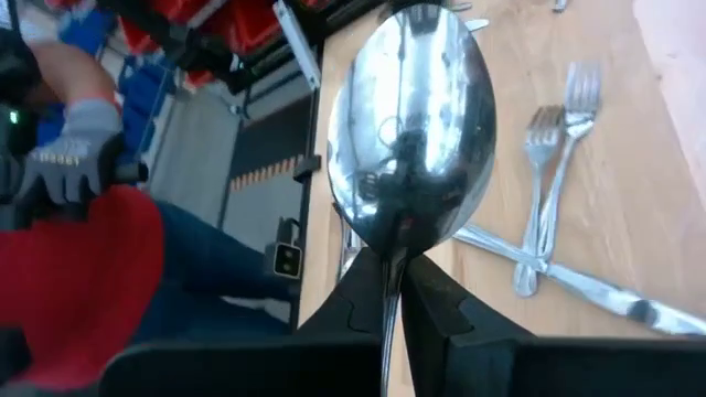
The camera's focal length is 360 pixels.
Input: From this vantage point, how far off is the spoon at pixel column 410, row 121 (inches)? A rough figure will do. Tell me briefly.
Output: It's 3 inches away.
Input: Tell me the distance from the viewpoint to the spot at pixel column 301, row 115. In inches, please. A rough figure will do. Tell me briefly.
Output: The camera is 84 inches from the spot at pixel column 301, row 115.
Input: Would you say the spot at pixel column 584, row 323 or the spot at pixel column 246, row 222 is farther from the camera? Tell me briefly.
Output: The spot at pixel column 246, row 222, it's more distant.
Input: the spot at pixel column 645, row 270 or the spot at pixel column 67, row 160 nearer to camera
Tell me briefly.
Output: The spot at pixel column 645, row 270, it seems.
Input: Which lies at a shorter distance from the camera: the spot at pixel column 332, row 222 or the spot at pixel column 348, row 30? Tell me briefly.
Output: The spot at pixel column 332, row 222 is nearer the lens.
